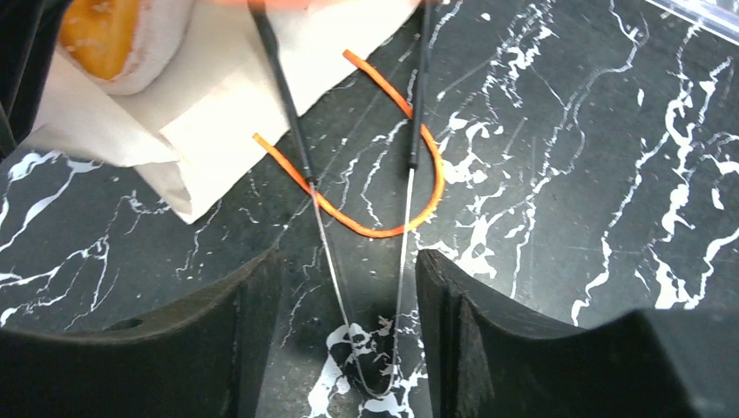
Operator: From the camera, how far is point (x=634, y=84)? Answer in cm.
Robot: 21.9 centimeters
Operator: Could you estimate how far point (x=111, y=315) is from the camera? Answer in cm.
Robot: 20.3 centimeters
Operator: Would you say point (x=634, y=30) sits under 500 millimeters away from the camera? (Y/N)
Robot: Y
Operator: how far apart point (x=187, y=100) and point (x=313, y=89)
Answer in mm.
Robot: 76 millimeters
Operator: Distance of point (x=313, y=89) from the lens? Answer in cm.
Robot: 22.4 centimeters
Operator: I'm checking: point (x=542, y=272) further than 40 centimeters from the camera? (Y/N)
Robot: N
